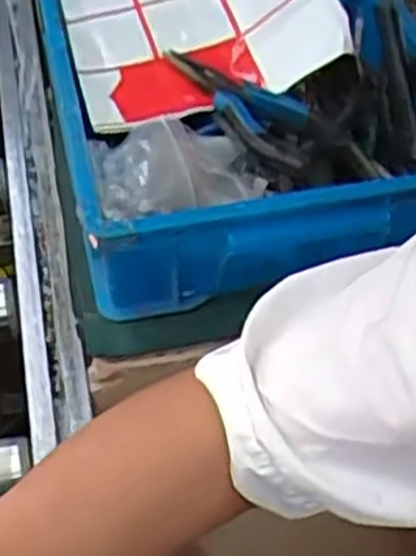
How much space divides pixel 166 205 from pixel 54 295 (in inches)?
4.86

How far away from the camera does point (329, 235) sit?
55.6cm

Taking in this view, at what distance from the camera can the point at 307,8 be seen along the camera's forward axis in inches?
25.40

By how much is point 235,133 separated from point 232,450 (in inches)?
10.57

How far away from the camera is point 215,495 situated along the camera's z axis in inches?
16.13

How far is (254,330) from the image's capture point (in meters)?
0.409

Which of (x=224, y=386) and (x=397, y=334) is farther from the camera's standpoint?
(x=224, y=386)

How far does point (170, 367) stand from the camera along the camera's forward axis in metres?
0.549

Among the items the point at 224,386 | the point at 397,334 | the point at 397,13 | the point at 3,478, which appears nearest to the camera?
the point at 397,334

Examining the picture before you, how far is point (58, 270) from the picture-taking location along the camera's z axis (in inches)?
24.75

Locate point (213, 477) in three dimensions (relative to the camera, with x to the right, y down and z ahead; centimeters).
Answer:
(0.3, 9.6, 40.7)

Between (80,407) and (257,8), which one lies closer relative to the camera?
(80,407)

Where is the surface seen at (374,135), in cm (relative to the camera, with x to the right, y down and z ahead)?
(12.3, -10.4, 65.6)

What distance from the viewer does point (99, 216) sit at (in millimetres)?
523

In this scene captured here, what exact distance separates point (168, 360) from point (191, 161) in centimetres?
13.5

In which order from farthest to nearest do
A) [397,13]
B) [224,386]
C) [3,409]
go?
1. [3,409]
2. [397,13]
3. [224,386]

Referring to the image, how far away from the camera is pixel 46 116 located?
2.586 feet

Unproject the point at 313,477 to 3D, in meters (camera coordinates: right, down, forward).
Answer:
(0.048, 0.091, 0.384)

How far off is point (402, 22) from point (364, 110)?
0.232ft

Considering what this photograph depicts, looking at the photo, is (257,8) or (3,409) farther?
(3,409)

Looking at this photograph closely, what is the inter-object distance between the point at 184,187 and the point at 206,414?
0.199 m

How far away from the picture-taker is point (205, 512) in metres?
0.408

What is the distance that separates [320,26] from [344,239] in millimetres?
161
